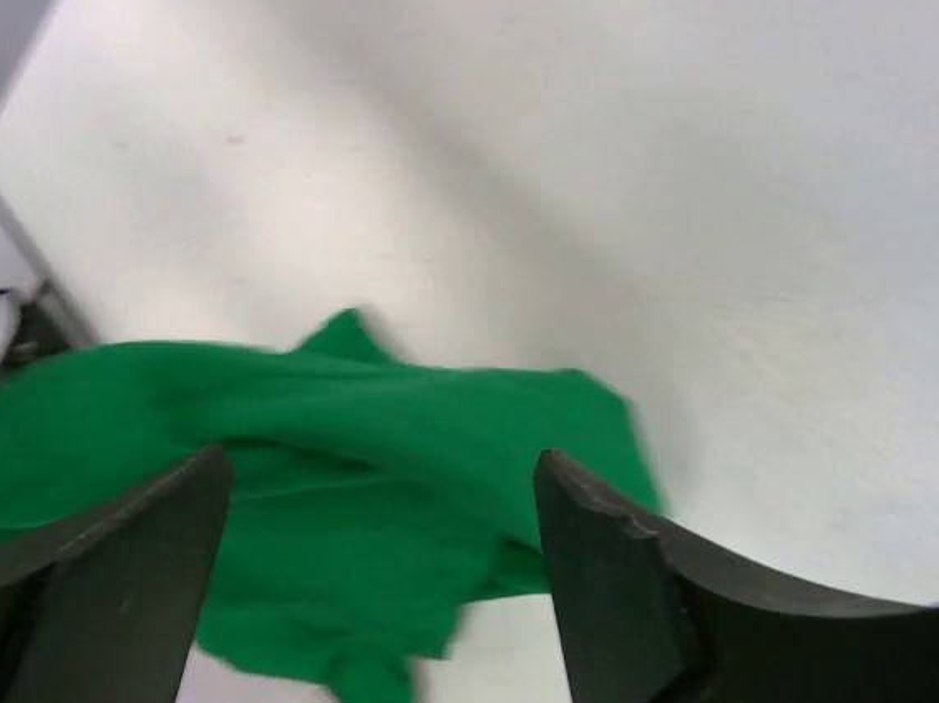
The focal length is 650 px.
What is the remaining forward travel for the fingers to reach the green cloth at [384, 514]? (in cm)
10.4

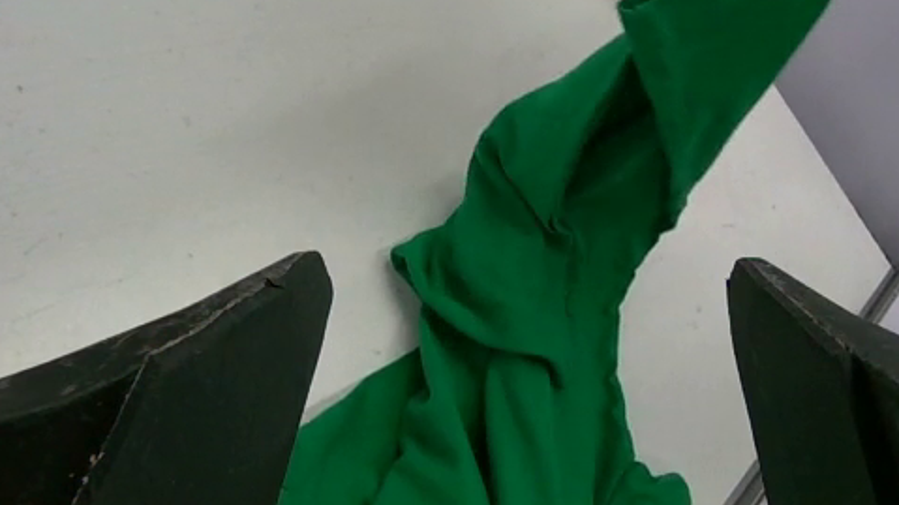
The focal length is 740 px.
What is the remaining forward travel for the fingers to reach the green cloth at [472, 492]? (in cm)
1.9

